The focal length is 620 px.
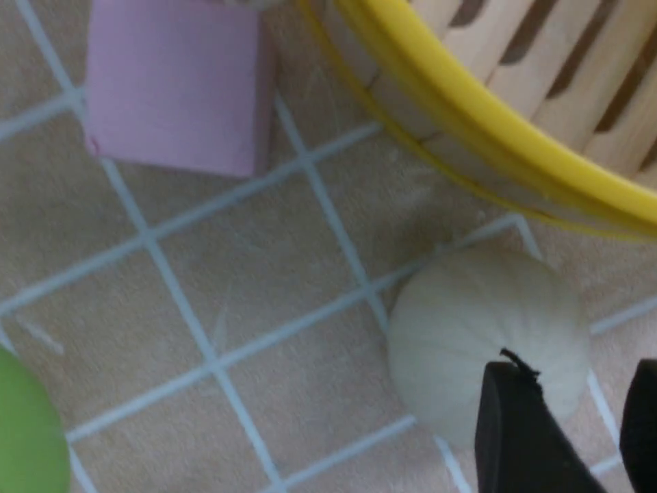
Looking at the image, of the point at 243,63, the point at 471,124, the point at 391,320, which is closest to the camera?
the point at 471,124

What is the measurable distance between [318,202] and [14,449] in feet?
0.300

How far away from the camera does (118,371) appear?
170 mm

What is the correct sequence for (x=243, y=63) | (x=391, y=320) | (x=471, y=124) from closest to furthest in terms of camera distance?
(x=471, y=124)
(x=243, y=63)
(x=391, y=320)

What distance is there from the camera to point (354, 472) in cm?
17.7

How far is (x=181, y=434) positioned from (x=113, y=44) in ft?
0.341

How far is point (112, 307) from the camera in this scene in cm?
16.8

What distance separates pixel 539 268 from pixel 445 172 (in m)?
0.034

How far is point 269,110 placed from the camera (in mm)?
154

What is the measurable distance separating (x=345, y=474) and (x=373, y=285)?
0.055m

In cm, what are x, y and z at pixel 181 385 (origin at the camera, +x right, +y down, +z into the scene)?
(-4.1, 3.8, 17.1)

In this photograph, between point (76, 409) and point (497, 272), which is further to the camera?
point (76, 409)

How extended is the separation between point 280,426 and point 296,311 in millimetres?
33

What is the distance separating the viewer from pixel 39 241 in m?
0.165

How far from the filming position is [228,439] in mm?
174

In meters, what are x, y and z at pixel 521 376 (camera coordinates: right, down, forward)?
(0.034, 0.023, 0.107)

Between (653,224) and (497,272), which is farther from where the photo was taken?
(497,272)

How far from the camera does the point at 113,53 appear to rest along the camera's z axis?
12.8 centimetres

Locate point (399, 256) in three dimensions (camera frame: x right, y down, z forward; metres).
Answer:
(0.020, 0.003, 0.171)

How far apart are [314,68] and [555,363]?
95mm

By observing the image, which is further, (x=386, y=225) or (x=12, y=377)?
(x=386, y=225)

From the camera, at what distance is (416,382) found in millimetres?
148

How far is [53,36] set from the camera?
0.159 metres
